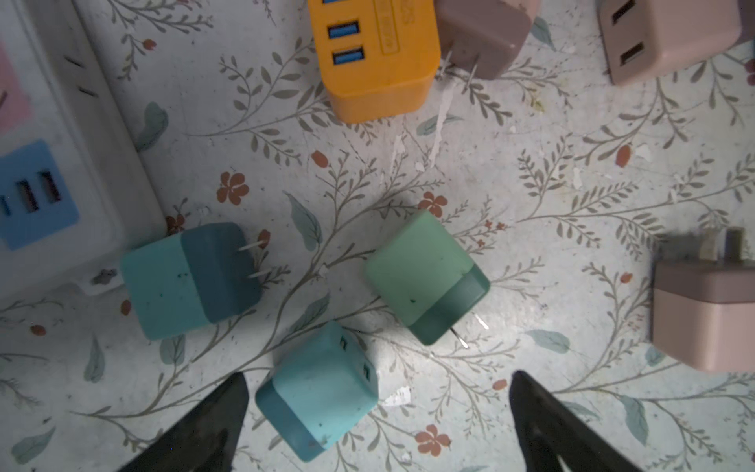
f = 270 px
Is the plugs leftwards compared to the claw? Answer yes or no. No
how far do I still have to push forward to be even with the teal cube-shaped plastic plug
[centimetres] The teal cube-shaped plastic plug is 1.2 centimetres ahead.
alignment move for the teal cube-shaped plastic plug (centimetres)? 2.6 centimetres left and 2.1 centimetres down to line up with the teal cube-shaped plastic plug.
how far forward must the claw go to be level with the plugs
[centimetres] 3.4 centimetres in the pointing direction.
